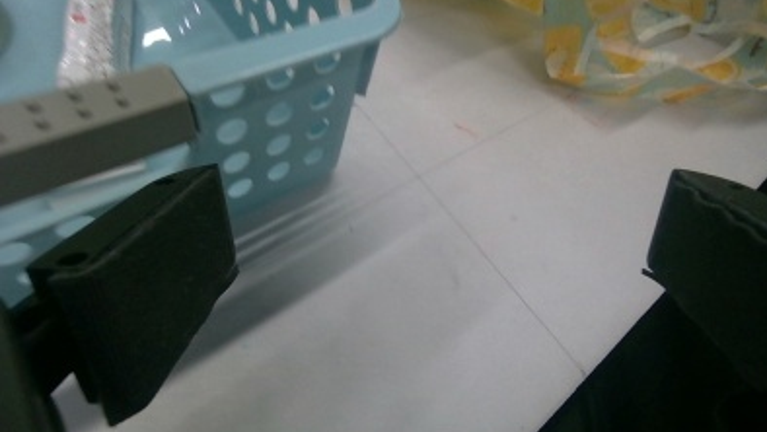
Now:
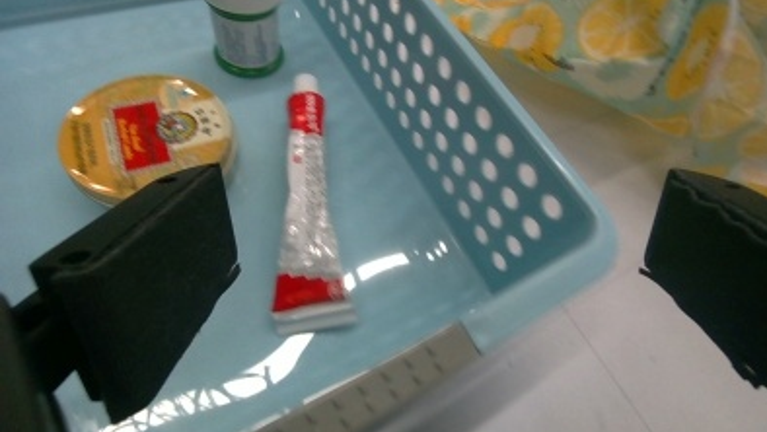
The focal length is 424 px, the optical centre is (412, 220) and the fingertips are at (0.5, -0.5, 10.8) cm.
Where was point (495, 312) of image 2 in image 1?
[217, 57]
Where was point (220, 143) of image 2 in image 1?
out of view
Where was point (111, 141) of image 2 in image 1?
out of view
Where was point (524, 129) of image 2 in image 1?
out of view
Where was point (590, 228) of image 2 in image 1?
[369, 1]
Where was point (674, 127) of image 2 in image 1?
out of view
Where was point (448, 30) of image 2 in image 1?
out of view
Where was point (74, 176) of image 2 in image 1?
out of view
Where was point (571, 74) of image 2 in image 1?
out of view
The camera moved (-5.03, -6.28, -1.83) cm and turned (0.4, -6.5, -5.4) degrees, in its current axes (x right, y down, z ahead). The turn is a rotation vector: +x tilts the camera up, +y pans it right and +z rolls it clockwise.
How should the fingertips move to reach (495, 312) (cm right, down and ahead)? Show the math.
Same point in image 1: (217, 57)
Lens distortion: small
With the camera's turn undone = (217, 57) rotated by (-0.4, 6.5, 5.4) degrees = (288, 52)
Disparity in y = 52 - 312 = -260 px
Pixels from centre = 52 - 220 = -168 px
Depth = (focal length * move down - pixels from centre * move ahead) / disparity = (424 * (-6.28) - (-168) * (-1.83)) / (-260) = (-2662.72 - 307.44) / (-260) = -2970.16 / (-260) = 11.4 cm
Right of the camera = (x - centre x) * depth / focal length = (495 - 412) * 11.4 / 424 = 2.2 cm
Down from the camera = (y - centre y) * depth / focal length = (312 - 220) * 11.4 / 424 = 2.5 cm
From the fingertips = (right, down, depth) - fingertips = (2.2, 2.5, 11.4) - (0.5, -0.5, 10.8) = (1.7, 3.0, 0.6) cm
Between the fingers? no
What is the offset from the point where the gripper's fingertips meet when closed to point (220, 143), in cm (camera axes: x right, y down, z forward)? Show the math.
Same point in image 1: out of view, so can't triangulate
Depth: about 19.3 cm
Right of the camera = (x - centre x) * depth / focal length = (220 - 412) * 19.3 / 424 = -8.7 cm
Down from the camera = (y - centre y) * depth / focal length = (143 - 220) * 19.3 / 424 = -3.5 cm
From the fingertips = (right, down, depth) - fingertips = (-8.7, -3.5, 19.3) - (0.5, -0.5, 10.8) = (-9.2, -3.0, 8.5) cm
Between the fingers? no
